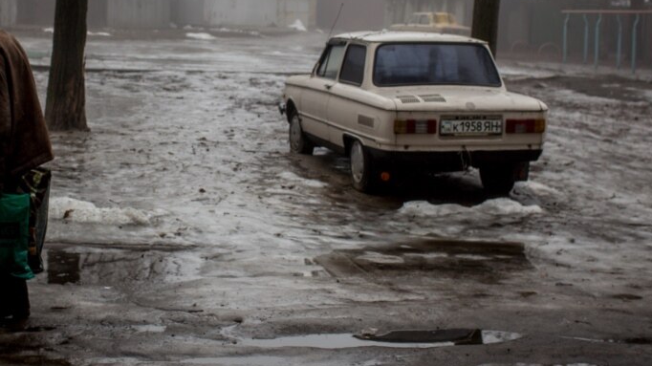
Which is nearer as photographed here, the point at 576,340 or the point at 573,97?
the point at 576,340

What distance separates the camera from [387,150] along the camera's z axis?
10.0 m

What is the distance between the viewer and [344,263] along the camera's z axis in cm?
771

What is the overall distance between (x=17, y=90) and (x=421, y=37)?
6.43m

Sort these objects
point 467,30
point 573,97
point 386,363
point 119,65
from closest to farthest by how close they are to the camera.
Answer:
point 386,363 < point 573,97 < point 119,65 < point 467,30

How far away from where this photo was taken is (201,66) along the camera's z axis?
94.8 ft

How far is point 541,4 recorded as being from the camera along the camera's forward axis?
155ft

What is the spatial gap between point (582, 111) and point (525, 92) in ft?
9.71

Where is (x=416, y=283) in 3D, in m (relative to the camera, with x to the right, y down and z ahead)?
(0.59, 0.66, 7.21)

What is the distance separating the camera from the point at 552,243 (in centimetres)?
896

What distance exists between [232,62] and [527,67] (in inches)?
408

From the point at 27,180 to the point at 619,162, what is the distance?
9.48 m

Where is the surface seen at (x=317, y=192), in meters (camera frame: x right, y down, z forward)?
(-0.08, 0.09, 10.57)

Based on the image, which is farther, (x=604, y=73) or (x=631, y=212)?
(x=604, y=73)

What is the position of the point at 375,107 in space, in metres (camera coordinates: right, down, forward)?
(0.46, -0.71, 10.26)

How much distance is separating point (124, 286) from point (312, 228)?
249 centimetres

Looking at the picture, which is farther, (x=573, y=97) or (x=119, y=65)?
(x=119, y=65)

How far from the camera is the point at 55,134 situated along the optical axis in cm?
1318

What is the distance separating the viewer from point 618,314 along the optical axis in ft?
21.2

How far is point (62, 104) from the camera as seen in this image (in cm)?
1343

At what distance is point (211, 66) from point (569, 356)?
24380mm

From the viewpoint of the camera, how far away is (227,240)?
8.26m

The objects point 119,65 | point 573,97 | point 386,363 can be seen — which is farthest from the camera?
point 119,65
